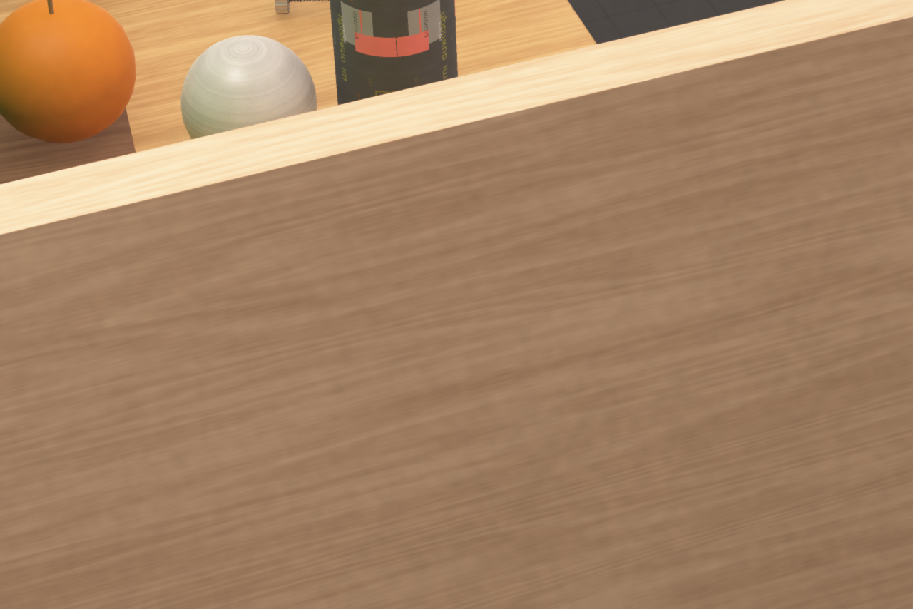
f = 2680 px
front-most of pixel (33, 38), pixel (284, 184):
Pixel (284, 184).
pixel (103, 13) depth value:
1.33 m.
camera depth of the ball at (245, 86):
1.28 m.
